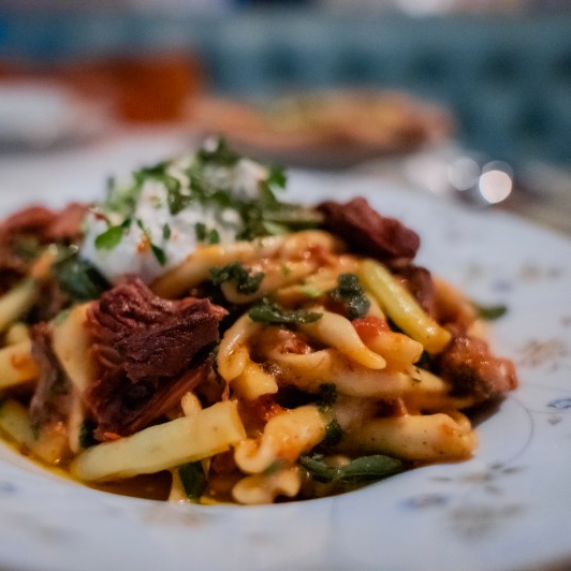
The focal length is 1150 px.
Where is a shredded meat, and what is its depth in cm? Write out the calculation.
Pixel: (146, 353)
Edge pixels: (99, 437), (178, 299)
Size in pixels = sqrt((178 - 99)^2 + (437 - 299)^2) = 159 px
True size: about 4.1 cm
Distance from the camera = focal length * true size / size in pixels = 1150 * 4.1 / 159 = 29.7 cm
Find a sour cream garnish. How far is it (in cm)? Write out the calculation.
Pixel: (163, 228)
Edge pixels: (84, 258), (268, 170)
Size in pixels = sqrt((268 - 84)^2 + (258 - 170)^2) = 204 px
True size: about 5.8 cm
Distance from the camera = focal length * true size / size in pixels = 1150 * 5.8 / 204 = 32.7 cm
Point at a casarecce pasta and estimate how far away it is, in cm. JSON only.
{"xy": [217, 339], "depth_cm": 29.8}
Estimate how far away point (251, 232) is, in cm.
33.2
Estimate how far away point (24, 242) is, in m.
0.36
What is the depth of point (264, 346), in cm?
30.4
